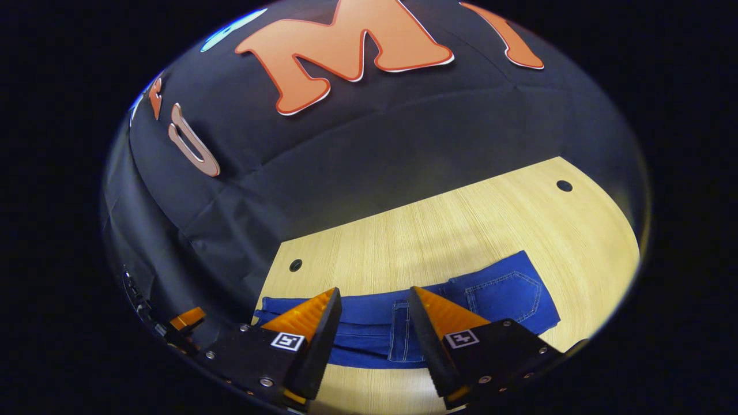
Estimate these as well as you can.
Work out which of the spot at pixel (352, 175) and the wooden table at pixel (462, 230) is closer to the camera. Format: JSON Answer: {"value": "wooden table at pixel (462, 230)"}
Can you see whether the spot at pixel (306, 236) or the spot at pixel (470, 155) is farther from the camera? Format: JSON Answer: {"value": "spot at pixel (306, 236)"}
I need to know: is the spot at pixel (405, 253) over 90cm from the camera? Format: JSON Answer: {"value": false}
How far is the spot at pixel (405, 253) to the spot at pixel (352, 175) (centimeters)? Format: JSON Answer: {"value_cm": 23.0}
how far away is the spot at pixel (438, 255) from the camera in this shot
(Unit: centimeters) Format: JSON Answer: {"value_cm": 33.8}
